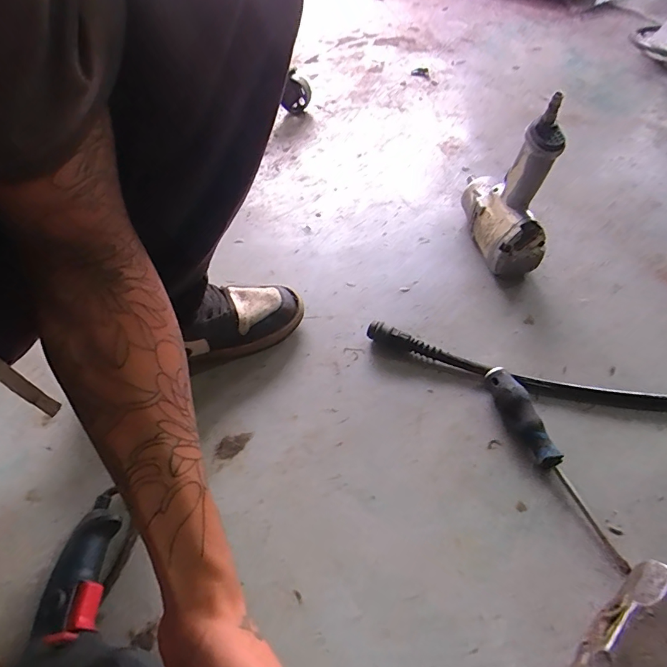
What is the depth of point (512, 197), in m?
0.535
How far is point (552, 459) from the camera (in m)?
0.408
